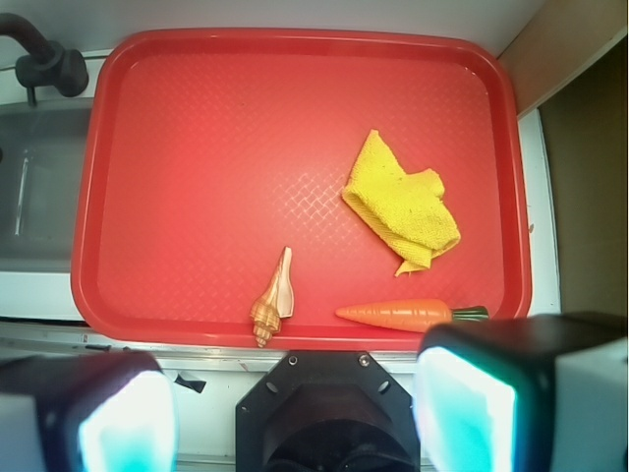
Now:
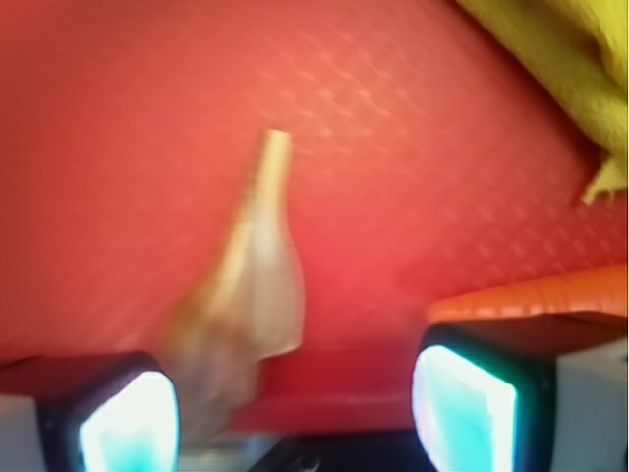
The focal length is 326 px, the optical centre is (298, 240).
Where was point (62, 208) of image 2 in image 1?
[210, 269]
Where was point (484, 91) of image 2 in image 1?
[358, 237]
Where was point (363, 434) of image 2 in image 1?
[311, 351]
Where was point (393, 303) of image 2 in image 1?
[325, 309]
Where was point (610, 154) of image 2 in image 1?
[405, 259]
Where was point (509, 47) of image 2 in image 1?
[367, 222]
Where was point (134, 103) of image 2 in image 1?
[240, 235]
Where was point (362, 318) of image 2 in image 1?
[314, 314]
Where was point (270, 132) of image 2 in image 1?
[285, 248]
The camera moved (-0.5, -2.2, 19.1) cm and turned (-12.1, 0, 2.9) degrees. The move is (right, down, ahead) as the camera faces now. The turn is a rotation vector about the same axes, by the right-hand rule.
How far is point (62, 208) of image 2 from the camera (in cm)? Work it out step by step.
In image 1: (210, 269)
Lens distortion: too large to triangulate
Depth ~ 9.8 cm
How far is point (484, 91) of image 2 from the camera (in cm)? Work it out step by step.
In image 1: (358, 237)
Lens distortion: too large to triangulate
Depth ~ 9.6 cm
